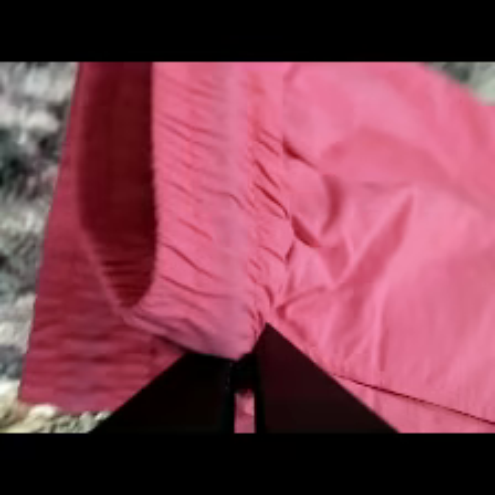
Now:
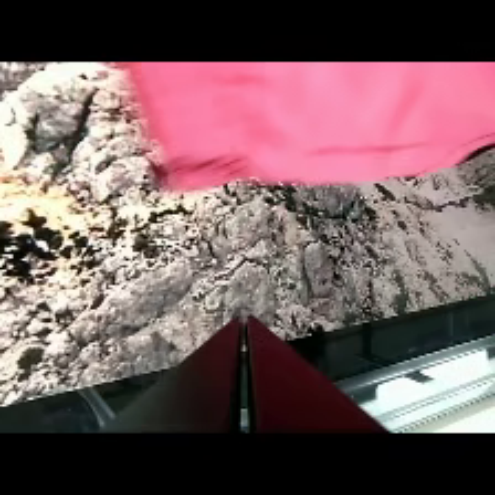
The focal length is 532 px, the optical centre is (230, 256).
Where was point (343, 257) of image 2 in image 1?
out of view
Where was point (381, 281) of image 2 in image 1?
out of view
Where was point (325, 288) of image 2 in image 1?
out of view
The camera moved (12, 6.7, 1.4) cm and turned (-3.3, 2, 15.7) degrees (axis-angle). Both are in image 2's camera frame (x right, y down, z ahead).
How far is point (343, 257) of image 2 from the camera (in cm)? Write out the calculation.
In image 1: out of view, so can't triangulate
Estimated depth ≈ 37.5 cm
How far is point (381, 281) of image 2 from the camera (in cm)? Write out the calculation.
In image 1: out of view, so can't triangulate
Estimated depth ≈ 39.6 cm
